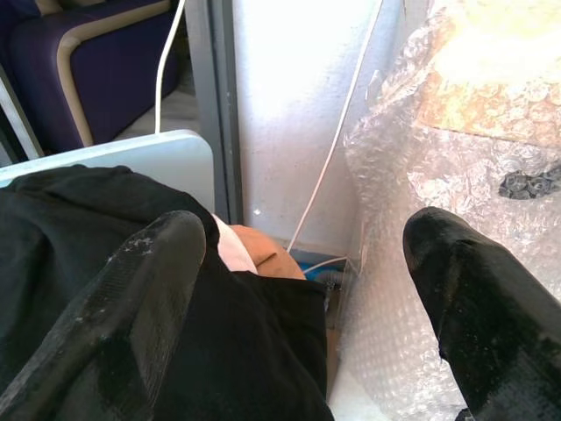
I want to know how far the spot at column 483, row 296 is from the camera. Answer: Roughly 67 mm.
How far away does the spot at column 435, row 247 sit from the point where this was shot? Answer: It's about 84 mm away.
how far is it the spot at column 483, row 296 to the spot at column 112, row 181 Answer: ~264 mm
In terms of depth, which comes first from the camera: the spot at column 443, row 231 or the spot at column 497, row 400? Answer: The spot at column 497, row 400, I think.
